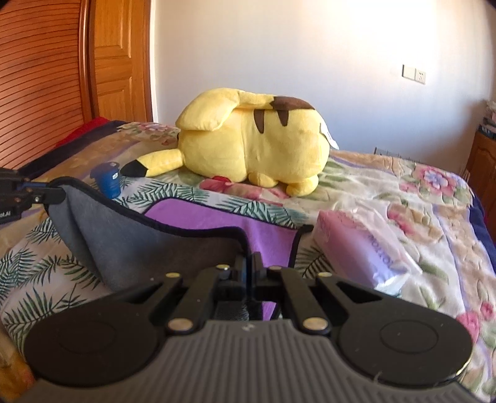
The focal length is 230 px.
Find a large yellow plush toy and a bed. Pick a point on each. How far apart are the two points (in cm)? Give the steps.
Large yellow plush toy: at (254, 146), depth ≈ 50.5 cm
Bed: at (356, 188), depth ≈ 54.8 cm
Gap across the image ≈ 28.1 cm
Depth gap = 54.8 - 50.5 = 4.3 cm
Total distance = sqrt(gap across the image^2 + depth gap^2) = sqrt(28.1^2 + 4.3^2) = 28.4 cm
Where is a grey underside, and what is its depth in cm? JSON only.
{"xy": [139, 242], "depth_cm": 18.0}
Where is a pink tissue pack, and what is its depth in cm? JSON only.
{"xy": [363, 254], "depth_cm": 25.7}
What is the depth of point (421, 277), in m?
0.306
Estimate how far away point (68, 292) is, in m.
0.229
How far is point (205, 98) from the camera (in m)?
0.489
